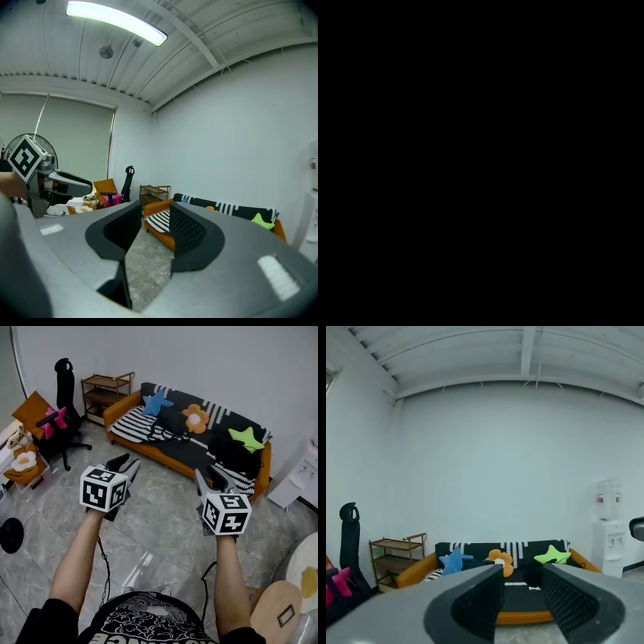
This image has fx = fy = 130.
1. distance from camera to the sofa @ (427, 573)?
Estimated at 1.19 m.
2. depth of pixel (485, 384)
It's about 1.67 m away.
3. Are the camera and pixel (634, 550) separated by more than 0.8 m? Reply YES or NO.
YES
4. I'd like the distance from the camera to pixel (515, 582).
That's 0.97 m.
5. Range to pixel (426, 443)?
The camera is 1.71 m from pixel (426, 443).
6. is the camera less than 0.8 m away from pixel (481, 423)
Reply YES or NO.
NO
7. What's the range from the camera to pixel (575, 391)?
Around 1.42 m.
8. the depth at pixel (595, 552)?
It's 1.08 m away.
